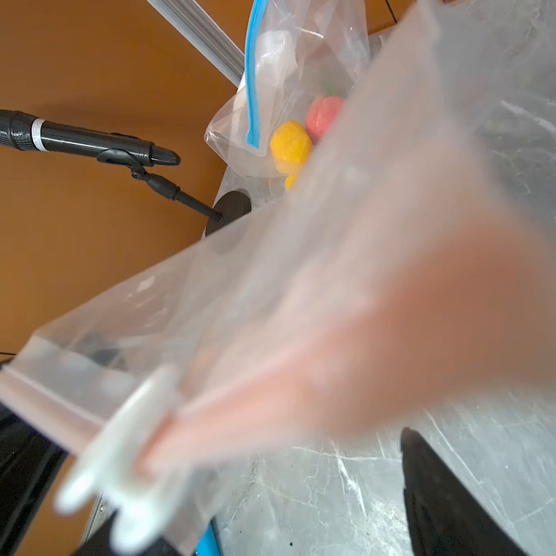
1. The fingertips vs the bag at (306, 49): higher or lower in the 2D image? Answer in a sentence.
The fingertips are lower in the 2D image.
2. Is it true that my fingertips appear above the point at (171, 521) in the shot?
Yes.
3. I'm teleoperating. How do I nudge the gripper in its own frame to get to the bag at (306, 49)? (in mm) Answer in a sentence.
You'd move 5mm to the right, 133mm up and 300mm forward.
